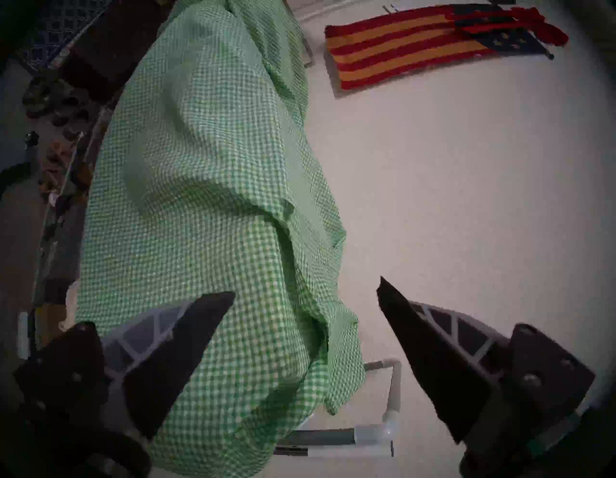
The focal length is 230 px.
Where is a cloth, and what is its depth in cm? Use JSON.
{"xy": [210, 196], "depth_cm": 23.4}
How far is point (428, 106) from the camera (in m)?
0.563
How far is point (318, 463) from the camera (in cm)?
38.1
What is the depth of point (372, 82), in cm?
64.6
